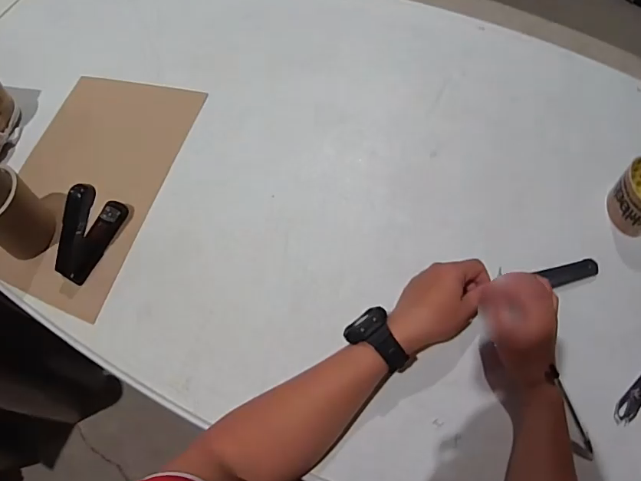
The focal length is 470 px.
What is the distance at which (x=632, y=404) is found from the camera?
449 mm

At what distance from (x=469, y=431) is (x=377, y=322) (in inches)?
6.66

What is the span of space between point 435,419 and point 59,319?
456mm

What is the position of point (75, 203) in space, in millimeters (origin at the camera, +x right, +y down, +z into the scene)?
(-286, -38, 499)

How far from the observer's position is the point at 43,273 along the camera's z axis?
1.797 ft

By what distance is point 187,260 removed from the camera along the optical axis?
552mm

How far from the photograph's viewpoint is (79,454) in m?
1.172

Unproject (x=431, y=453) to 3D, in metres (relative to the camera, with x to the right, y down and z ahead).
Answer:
(0.120, 0.223, 0.448)

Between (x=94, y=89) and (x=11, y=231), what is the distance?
31.4 cm

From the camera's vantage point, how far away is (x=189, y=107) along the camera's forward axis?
25.70 inches

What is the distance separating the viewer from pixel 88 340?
1.668 ft

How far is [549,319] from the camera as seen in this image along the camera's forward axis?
1.452ft

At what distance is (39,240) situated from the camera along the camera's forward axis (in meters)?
0.542

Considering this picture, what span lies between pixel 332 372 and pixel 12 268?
45.2 cm

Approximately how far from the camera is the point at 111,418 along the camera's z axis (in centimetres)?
117.9

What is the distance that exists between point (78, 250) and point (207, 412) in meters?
0.249

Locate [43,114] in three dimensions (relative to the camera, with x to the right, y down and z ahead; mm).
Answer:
(-465, -205, 674)
